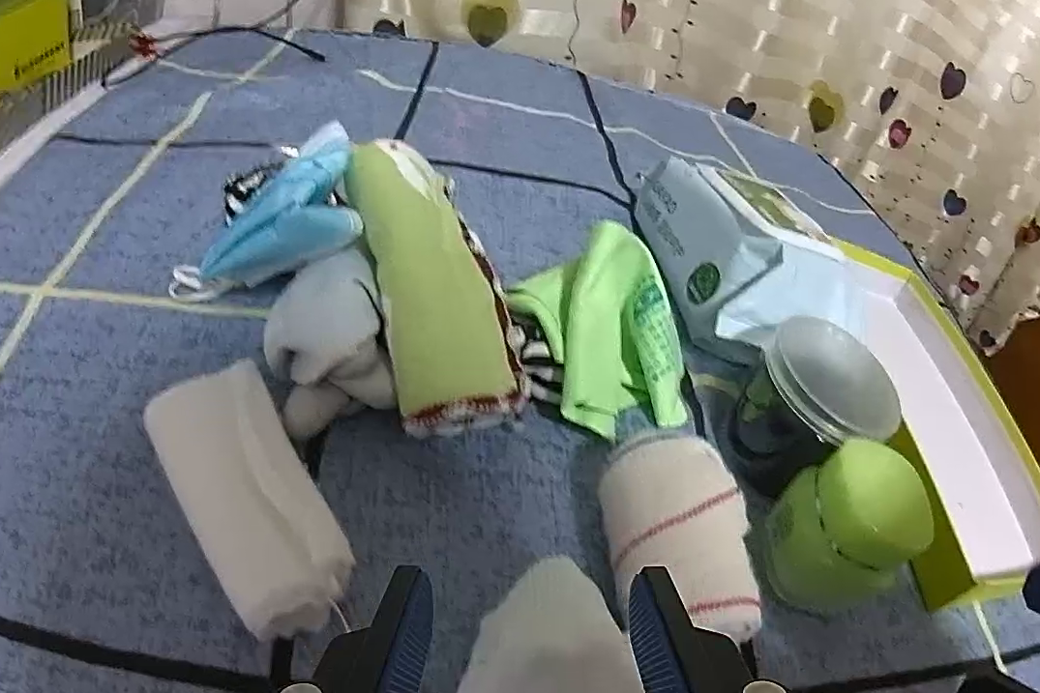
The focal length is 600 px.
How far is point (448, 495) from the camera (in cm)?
21.3
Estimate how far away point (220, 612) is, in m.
0.164
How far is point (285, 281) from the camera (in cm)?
25.9
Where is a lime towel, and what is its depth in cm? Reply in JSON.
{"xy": [602, 308], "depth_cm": 23.7}
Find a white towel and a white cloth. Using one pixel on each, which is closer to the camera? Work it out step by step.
White towel: at (671, 501), depth: about 18.6 cm
White cloth: at (274, 544), depth: about 16.1 cm
Comparison: 16.1 < 18.6
Answer: white cloth
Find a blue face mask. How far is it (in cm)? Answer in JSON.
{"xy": [289, 221], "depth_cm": 18.7}
